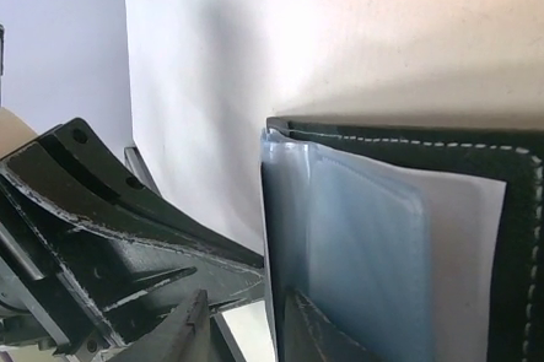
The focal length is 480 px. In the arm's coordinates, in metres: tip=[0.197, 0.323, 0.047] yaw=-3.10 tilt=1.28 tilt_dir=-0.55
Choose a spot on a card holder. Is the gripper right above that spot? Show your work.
Card holder: at (538, 163)
Going straight down, the gripper lands at: (354, 280)
Error right in the picture ≈ 0.066 m
Error up in the picture ≈ 0.049 m
Picture right, in the arm's axes = (cos(yaw), sin(yaw)) = (cos(-3.10), sin(-3.10)) = (-0.999, -0.042)
Picture up, in the arm's axes = (-sin(yaw), cos(yaw)) = (0.042, -0.999)
Move = error right × picture right + error up × picture up = 0.066 × (-0.999, -0.042) + 0.049 × (0.042, -0.999) = (-0.064, -0.052) m
Goal = tip + move = (0.197, 0.323) + (-0.064, -0.052) = (0.133, 0.271) m
Distance to move = √((-0.064)² + (-0.052)²) = 0.082 m
Lined up (within 0.02 m)? 0.082 ≥ 0.02, so no
